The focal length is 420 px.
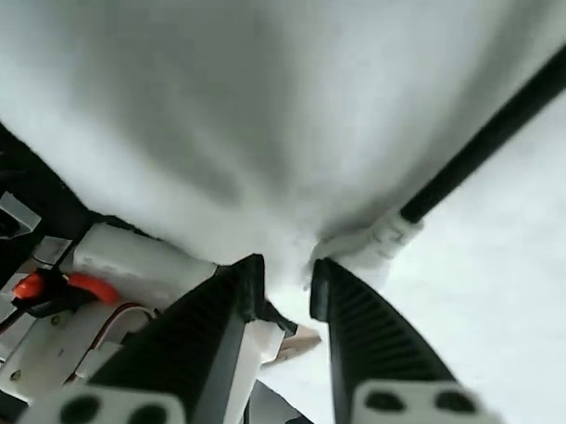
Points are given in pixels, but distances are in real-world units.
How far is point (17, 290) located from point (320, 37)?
0.553ft

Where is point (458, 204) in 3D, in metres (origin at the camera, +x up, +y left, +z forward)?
(0.002, -0.041, 0.099)

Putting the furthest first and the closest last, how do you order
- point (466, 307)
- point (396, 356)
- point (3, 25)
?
point (466, 307) → point (3, 25) → point (396, 356)

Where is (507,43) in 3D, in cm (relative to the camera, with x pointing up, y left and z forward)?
(2.8, -3.7, 6.8)

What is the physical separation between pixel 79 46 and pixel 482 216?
0.350ft

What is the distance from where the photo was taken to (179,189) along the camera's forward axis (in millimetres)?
139

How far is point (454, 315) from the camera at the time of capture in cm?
13.6

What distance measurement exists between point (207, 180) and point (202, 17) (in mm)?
53

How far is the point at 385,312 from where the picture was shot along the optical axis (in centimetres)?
10.2

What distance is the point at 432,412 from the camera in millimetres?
71

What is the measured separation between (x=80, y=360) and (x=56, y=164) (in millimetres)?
81

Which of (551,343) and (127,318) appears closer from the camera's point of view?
(551,343)

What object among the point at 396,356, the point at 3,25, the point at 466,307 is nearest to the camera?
the point at 396,356

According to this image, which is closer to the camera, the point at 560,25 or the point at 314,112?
the point at 560,25

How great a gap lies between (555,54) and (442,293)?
0.082 m

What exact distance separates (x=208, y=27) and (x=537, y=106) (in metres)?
0.064

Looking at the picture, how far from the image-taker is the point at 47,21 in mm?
103

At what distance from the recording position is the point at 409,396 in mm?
75

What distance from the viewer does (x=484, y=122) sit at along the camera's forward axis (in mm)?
80

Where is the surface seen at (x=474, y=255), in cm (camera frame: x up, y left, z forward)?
(-1.1, -5.1, 10.9)

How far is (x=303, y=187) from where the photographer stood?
11.5 centimetres

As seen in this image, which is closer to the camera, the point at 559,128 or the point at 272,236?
the point at 559,128

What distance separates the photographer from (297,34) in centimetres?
8.1
